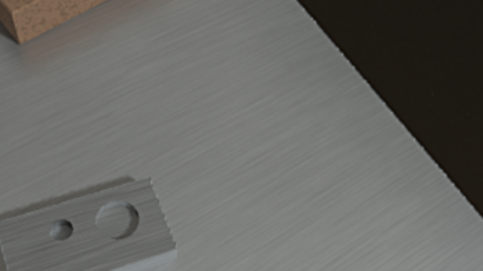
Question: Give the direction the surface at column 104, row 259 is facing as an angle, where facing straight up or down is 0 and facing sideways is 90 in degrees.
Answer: About 0°

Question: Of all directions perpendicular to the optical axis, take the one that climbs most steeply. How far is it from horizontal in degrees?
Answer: About 31°

